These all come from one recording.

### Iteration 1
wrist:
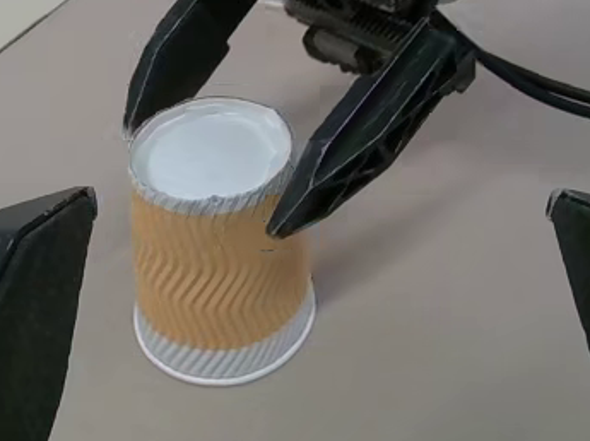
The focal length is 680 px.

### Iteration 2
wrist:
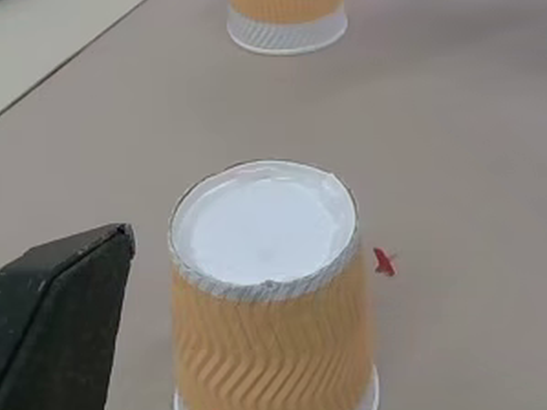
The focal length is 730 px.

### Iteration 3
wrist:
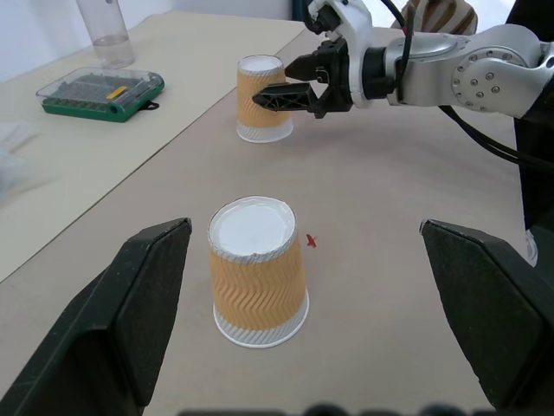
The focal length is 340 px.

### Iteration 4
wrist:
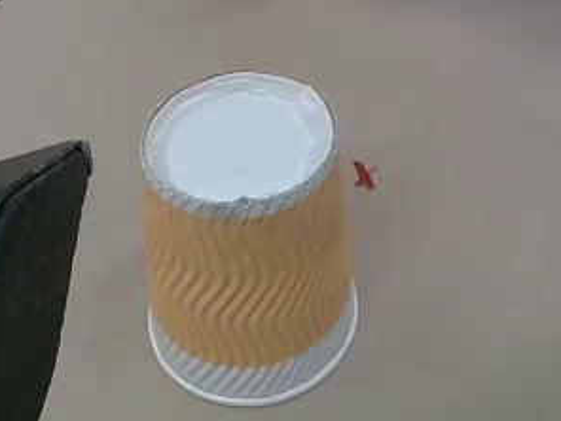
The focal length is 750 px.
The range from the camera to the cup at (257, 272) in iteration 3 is 7 in.
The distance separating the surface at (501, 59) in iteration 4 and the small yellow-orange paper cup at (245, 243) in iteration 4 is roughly 8 in.
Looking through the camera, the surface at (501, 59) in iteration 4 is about 13 in away.
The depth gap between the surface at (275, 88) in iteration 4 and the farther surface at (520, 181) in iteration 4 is 3 in.
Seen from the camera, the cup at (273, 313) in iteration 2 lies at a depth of 7 in.
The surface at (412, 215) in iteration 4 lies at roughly 11 in from the camera.
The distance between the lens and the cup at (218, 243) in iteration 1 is 8 in.
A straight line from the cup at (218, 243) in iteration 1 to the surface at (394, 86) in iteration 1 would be 3 in long.
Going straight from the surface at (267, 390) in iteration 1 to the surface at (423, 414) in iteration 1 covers 2 in.
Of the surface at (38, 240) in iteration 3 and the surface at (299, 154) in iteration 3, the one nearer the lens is the surface at (38, 240) in iteration 3.
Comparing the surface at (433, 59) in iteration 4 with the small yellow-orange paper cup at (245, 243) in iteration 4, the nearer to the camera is the small yellow-orange paper cup at (245, 243) in iteration 4.
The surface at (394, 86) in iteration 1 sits 8 in from the camera.
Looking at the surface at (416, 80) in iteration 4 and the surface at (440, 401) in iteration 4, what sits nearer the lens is the surface at (440, 401) in iteration 4.
